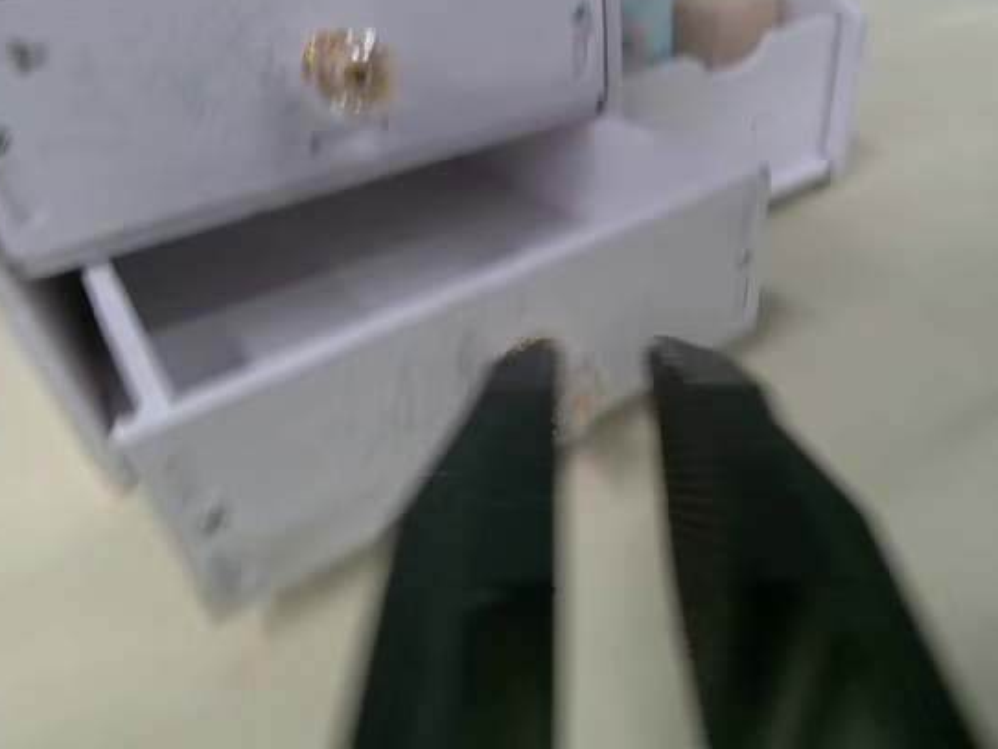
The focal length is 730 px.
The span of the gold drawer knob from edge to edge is 2.1 centimeters.
